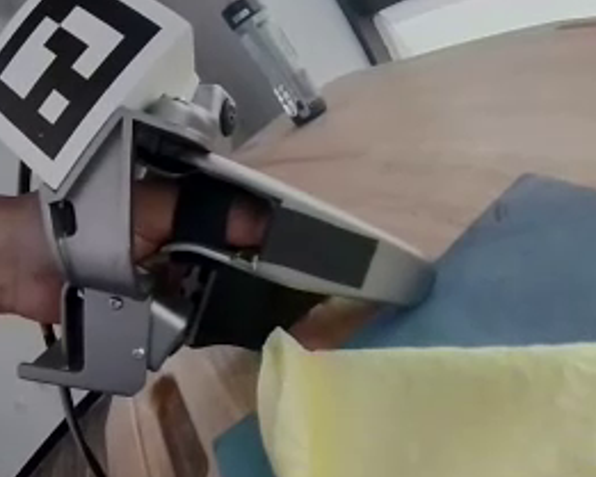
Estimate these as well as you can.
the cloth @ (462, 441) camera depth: 9.7 centimeters
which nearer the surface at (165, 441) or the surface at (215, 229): The surface at (215, 229)
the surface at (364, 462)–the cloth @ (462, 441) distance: 3.6 centimeters
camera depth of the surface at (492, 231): 15.1 centimeters
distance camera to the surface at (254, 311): 16.9 centimeters
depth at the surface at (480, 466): 9.0 centimeters
